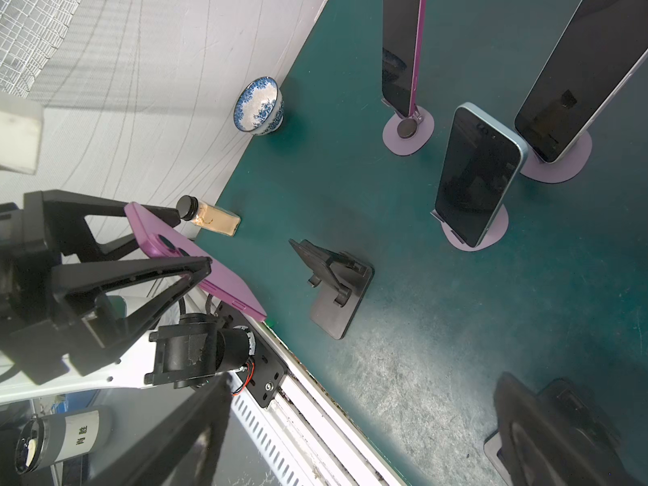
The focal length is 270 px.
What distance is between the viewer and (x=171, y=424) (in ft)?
0.255

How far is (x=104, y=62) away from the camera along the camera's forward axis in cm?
47.5

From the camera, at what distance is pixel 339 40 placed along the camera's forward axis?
0.589m

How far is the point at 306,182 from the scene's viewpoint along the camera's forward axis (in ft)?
1.763

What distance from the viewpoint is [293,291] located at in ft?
1.607

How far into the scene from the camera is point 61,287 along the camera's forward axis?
164 millimetres

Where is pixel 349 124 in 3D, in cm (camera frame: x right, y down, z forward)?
(5.3, -21.1, 51.4)

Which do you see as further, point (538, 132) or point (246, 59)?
point (246, 59)

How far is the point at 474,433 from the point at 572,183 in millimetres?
306

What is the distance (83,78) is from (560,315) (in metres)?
0.737

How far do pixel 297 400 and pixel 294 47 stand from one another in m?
0.690

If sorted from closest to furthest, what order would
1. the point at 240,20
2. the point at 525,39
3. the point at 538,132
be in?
the point at 538,132 → the point at 525,39 → the point at 240,20

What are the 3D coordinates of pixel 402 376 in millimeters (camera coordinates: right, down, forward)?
(108, 166, 358)

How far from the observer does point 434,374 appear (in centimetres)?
33.7

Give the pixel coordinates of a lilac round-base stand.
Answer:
[495, 235]

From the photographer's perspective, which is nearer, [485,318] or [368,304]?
[485,318]

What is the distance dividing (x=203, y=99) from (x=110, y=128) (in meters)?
0.166

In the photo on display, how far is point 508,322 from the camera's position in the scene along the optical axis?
0.306 m
